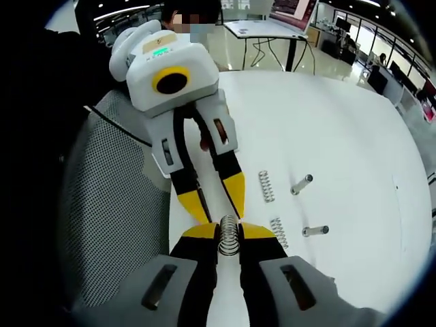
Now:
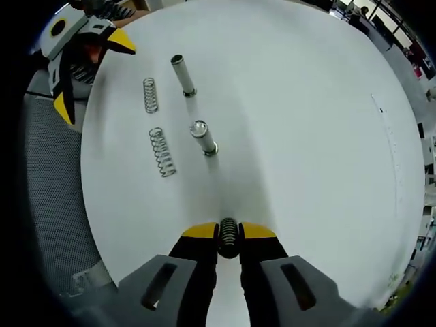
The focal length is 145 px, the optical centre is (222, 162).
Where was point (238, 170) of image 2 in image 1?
[320, 247]
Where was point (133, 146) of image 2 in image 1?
hidden
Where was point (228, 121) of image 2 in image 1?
[318, 218]
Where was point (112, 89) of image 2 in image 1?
hidden
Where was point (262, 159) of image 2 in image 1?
[331, 240]
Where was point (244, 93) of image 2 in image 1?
[326, 198]
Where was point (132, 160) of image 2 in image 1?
hidden
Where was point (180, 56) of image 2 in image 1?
[312, 178]
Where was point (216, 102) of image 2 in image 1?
[312, 204]
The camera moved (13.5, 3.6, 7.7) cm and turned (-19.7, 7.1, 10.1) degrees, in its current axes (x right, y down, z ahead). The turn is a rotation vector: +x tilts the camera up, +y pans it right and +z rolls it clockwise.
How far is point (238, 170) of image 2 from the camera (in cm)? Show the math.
Same point in image 1: (320, 247)
Lens distortion: too large to triangulate
Depth by eye ≈ 13.7 cm
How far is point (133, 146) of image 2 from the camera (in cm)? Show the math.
Same point in image 1: hidden, so can't triangulate
Depth by eye ≈ 14.6 cm
